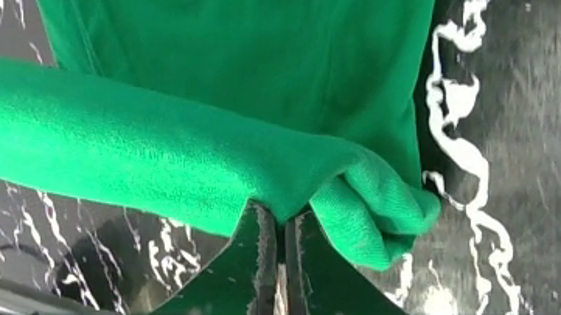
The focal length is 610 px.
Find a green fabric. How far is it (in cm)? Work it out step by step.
Position in the image: (39, 128)
Edges: (96, 198), (125, 84)
Size in the image = sqrt((125 - 96)^2 + (198 - 84)^2) = 118 px
Physical size: about 3.6 cm
Depth = focal length * physical size / size in the image = 610 * 3.6 / 118 = 18.6 cm
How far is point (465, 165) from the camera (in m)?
0.275
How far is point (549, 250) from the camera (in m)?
0.271
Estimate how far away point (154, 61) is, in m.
0.340
